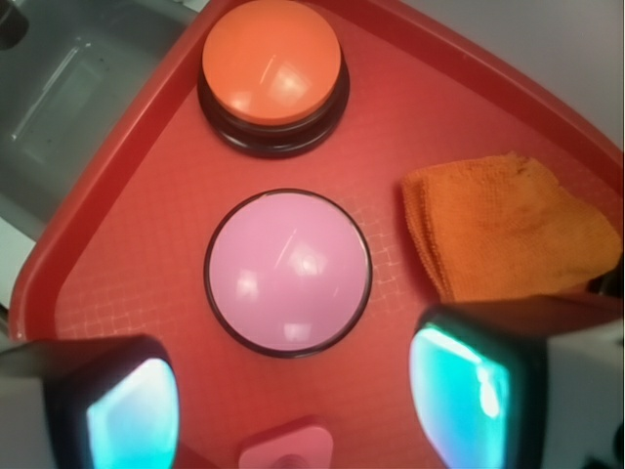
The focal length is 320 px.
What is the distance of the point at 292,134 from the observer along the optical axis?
16.5cm

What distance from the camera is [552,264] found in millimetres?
149

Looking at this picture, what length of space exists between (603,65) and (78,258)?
31.4 centimetres

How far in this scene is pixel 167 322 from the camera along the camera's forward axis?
16.9cm

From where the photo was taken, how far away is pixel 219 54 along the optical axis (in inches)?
6.04

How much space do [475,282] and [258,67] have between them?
0.145m

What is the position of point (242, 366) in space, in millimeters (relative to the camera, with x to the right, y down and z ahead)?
(-28, 67, 168)

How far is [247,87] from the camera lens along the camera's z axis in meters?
0.152

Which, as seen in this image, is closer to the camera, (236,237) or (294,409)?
(236,237)

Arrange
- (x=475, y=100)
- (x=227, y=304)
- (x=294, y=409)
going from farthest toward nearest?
1. (x=475, y=100)
2. (x=294, y=409)
3. (x=227, y=304)

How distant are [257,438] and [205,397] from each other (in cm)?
3.4

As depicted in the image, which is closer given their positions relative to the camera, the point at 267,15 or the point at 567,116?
the point at 267,15

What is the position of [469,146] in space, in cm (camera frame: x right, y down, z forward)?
(10.3, -5.6, 18.8)

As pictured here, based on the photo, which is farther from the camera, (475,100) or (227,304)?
(475,100)

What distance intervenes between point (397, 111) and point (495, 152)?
0.210 ft

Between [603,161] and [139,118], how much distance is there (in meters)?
0.276

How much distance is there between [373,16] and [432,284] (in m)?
0.164

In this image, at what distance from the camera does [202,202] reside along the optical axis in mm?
177

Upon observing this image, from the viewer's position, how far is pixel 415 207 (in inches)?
6.35

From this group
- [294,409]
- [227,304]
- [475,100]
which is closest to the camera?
[227,304]

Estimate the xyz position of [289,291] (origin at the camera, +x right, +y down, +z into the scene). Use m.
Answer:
(-0.003, 0.023, 0.140)

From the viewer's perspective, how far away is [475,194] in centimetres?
15.7

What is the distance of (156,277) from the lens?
0.172 meters
